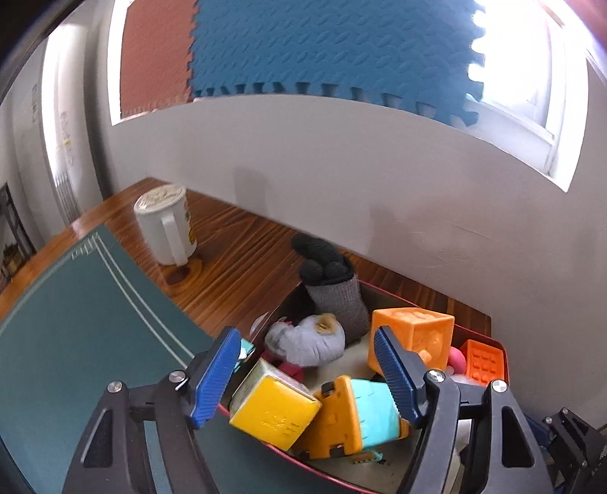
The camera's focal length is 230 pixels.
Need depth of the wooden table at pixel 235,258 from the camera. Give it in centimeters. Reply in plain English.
The wooden table at pixel 235,258 lies at roughly 34.4 centimeters from the camera.
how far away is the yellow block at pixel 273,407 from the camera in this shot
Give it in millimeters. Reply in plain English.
In camera coordinates, the yellow block at pixel 273,407 has a depth of 127 millimeters.
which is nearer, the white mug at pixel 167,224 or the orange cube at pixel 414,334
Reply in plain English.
The white mug at pixel 167,224 and the orange cube at pixel 414,334 differ in depth, and the closer of them is the orange cube.
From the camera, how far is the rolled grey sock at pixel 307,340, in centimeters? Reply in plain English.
The rolled grey sock at pixel 307,340 has a depth from the camera of 18.2 centimeters.
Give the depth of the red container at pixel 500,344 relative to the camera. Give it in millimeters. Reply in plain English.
The red container at pixel 500,344 lies at roughly 178 millimeters from the camera.
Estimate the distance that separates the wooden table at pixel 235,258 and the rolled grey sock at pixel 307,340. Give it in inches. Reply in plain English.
The real-world distance between the wooden table at pixel 235,258 and the rolled grey sock at pixel 307,340 is approximately 8.2 inches.
